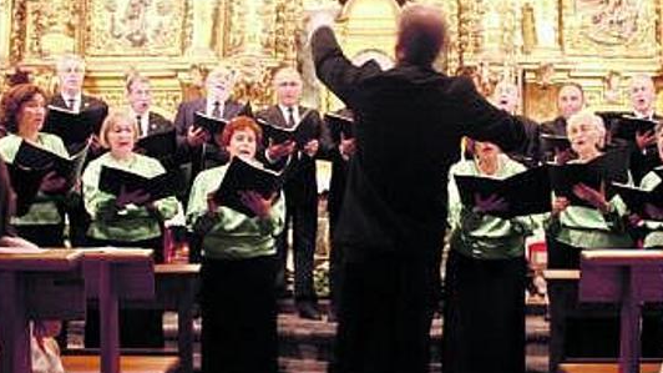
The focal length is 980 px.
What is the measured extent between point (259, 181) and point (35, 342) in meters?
2.14

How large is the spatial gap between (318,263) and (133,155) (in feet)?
10.9

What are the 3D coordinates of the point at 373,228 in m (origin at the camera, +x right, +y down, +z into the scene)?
(0.15, 0.15, 3.40)

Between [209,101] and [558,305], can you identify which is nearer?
[558,305]

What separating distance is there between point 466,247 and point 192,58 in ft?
17.6

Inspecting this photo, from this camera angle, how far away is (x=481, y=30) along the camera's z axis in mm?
10069

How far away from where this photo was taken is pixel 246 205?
5089 millimetres

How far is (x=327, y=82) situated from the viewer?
11.8 feet

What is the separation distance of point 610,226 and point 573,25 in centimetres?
552

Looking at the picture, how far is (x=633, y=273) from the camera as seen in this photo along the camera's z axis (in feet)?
10.6

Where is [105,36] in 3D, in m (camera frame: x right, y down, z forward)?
(-2.43, -1.61, 10.56)

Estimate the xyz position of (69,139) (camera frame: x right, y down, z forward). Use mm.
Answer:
(-1431, -258, 5363)

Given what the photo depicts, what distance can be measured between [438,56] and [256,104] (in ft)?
21.1

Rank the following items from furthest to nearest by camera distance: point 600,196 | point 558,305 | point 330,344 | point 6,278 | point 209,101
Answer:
point 209,101 → point 330,344 → point 600,196 → point 558,305 → point 6,278

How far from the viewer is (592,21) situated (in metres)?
10.3

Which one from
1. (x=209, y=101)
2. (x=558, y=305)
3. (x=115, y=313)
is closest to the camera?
(x=115, y=313)

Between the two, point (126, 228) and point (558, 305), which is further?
point (126, 228)

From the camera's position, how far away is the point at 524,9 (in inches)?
408

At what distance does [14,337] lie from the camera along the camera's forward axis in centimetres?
257

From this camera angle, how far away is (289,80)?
679cm

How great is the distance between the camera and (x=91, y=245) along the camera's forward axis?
5297mm

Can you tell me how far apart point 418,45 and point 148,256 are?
1225mm

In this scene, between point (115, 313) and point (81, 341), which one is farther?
point (81, 341)
